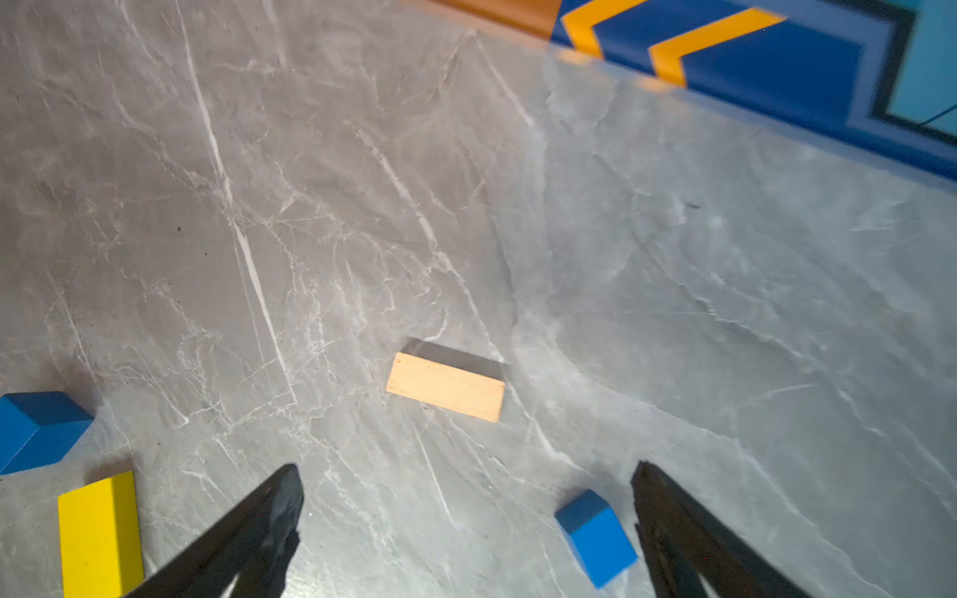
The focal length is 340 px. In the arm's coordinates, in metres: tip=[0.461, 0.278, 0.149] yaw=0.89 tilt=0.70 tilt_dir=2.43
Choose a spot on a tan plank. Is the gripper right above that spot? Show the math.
Tan plank: at (446, 387)
Spot straight below the gripper: (458, 418)
Error right in the image ≈ -0.008 m
Error up in the image ≈ 0.019 m
Image right, in the arm's axes = (cos(yaw), sin(yaw)) = (cos(0.89), sin(0.89)) = (0.629, 0.777)
Image up, in the arm's axes = (-sin(yaw), cos(yaw)) = (-0.777, 0.629)
Move = error right × image right + error up × image up = -0.008 × (0.629, 0.777) + 0.019 × (-0.777, 0.629) = (-0.020, 0.006) m
Target = tip + move = (0.461, 0.278) + (-0.020, 0.006) = (0.441, 0.284) m
Distance to move = √((-0.020)² + 0.006²) = 0.021 m
Lined up (within 0.02 m)? 0.021 ≥ 0.02, so no
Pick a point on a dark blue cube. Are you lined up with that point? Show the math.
Dark blue cube: at (599, 542)
Spot straight below the gripper: (458, 418)
Error right in the image ≈ 0.080 m
Error up in the image ≈ -0.061 m
Image right, in the arm's axes = (cos(yaw), sin(yaw)) = (cos(0.89), sin(0.89)) = (0.629, 0.777)
Image up, in the arm's axes = (-sin(yaw), cos(yaw)) = (-0.777, 0.629)
Move = error right × image right + error up × image up = 0.080 × (0.629, 0.777) + (-0.061) × (-0.777, 0.629) = (0.098, 0.024) m
Target = tip + move = (0.461, 0.278) + (0.098, 0.024) = (0.559, 0.302) m
Distance to move = √(0.098² + 0.024²) = 0.101 m
Lined up (within 0.02 m)? 0.101 ≥ 0.02, so no
